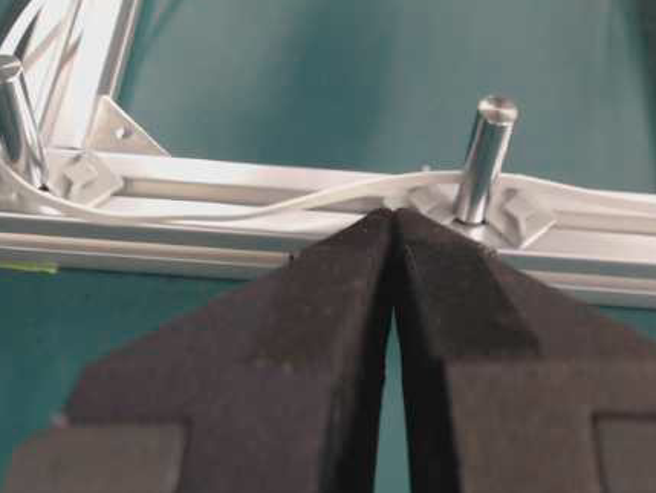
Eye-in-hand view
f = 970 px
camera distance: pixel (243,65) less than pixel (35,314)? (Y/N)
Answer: N.
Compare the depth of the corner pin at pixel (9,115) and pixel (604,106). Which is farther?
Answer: Pixel (604,106).
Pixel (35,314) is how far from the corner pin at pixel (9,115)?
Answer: 71 mm.
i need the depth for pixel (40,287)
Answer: 336 mm.
